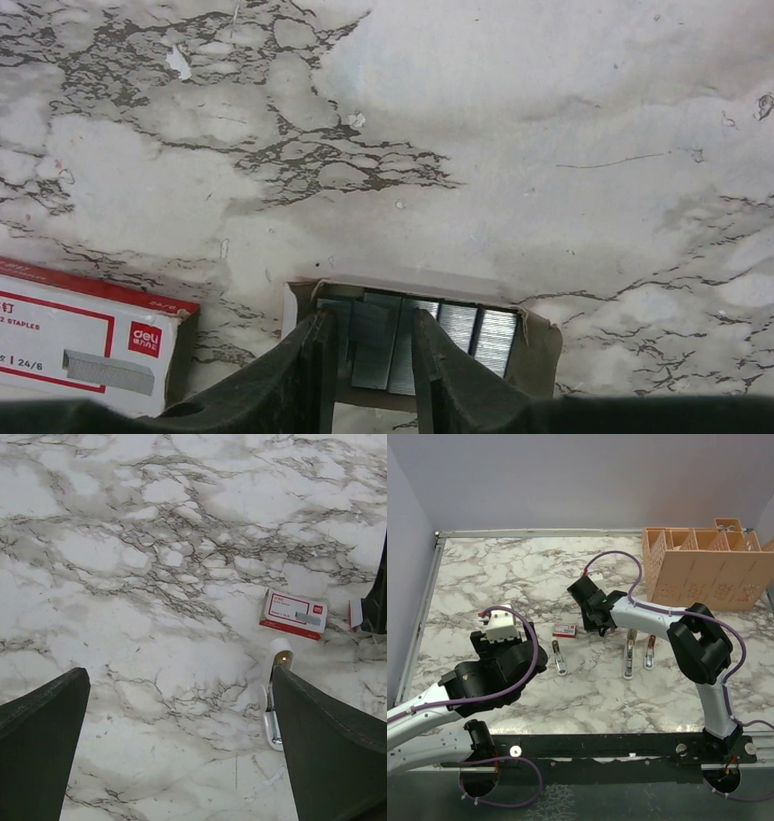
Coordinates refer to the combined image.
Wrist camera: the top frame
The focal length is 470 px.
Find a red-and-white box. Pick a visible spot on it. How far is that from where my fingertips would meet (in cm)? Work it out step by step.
Where the fingertips would meet: pixel (373, 318), depth ≈ 14.9 cm
Red-and-white box: pixel (49, 334), depth ≈ 14.0 cm
Forward = object depth − fingertip depth = 14.0 − 14.9 = -0.9 cm
Right of the fingertips ≈ -9.8 cm
Down from the fingertips ≈ 0.4 cm
Total distance = √(forward² + right² + down²) = √((-0.9)² + (-9.8)² + 0.4²) = 9.8 cm
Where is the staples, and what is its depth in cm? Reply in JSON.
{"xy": [469, 334], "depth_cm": 15.8}
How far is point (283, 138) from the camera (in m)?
0.145
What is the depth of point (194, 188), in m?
0.147
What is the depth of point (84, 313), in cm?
13.9
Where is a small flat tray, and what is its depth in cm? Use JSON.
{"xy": [539, 353], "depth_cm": 15.8}
